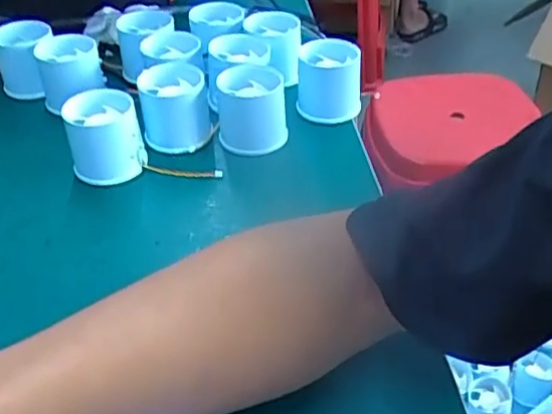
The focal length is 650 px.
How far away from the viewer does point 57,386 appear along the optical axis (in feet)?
0.809

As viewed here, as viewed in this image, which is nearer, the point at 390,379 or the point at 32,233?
the point at 390,379

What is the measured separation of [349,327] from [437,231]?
2.91 inches

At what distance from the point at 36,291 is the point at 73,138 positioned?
124 mm

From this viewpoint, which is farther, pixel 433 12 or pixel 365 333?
pixel 433 12

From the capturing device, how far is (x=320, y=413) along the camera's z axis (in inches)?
12.62

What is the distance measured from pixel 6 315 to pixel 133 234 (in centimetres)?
9.3

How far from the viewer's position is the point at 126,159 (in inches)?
19.11

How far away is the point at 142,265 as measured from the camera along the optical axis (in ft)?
1.385

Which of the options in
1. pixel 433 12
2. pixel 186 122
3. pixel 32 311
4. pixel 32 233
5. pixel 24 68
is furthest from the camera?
pixel 433 12

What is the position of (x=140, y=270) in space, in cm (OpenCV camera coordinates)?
(-8.8, 4.1, 42.0)

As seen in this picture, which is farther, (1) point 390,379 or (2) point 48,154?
(2) point 48,154

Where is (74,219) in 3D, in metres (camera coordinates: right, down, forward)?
(-0.142, 0.009, 0.459)

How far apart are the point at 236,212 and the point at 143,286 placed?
191 millimetres

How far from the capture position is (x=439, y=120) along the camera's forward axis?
99.1cm

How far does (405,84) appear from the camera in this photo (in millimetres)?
1052

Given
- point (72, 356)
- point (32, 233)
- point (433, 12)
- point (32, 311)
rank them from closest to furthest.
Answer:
point (72, 356) → point (32, 311) → point (32, 233) → point (433, 12)

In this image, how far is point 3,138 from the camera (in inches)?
21.77

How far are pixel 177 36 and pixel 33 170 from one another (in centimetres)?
17.6

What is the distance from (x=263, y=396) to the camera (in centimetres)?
30.8

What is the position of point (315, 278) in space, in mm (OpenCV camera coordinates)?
(18, 33, 299)

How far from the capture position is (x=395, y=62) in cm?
219.6

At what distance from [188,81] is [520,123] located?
3.059ft
